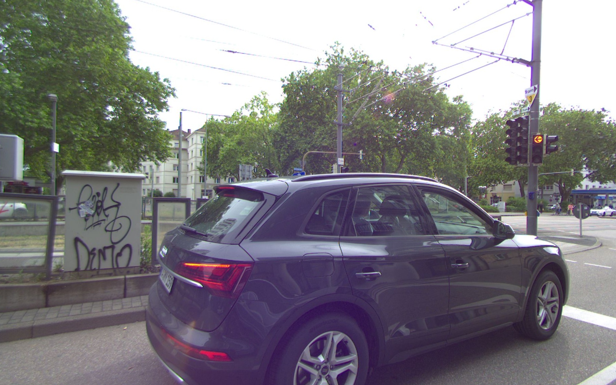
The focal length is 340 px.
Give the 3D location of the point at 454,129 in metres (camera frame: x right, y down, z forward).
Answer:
(19.33, -7.94, 44.13)

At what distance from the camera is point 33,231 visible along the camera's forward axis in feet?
34.6

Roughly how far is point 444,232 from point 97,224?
154 inches

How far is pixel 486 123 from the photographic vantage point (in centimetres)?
7098

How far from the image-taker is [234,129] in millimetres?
64081

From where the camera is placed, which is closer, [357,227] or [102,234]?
[357,227]

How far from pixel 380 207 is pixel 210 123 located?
219 feet

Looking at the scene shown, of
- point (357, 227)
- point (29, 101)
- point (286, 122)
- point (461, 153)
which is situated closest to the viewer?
point (357, 227)

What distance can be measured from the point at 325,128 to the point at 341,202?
43293 millimetres

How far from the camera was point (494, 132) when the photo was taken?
2895 inches

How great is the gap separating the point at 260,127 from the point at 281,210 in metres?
54.3

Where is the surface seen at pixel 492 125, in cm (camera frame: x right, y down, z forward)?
(3837, -1347, 6997)

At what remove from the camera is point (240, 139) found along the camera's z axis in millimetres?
61740

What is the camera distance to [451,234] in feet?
9.35

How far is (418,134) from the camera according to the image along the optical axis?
37.1 metres

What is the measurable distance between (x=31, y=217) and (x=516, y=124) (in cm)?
1668

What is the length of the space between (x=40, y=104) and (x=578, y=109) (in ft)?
243

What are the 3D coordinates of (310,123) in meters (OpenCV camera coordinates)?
(0.42, -9.04, 45.83)

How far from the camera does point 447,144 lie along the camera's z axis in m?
41.8

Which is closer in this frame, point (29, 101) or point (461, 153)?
point (29, 101)

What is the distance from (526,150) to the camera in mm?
10049

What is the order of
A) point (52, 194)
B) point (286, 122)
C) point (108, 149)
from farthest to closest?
point (286, 122) > point (108, 149) > point (52, 194)

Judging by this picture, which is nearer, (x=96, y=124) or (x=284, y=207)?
(x=284, y=207)
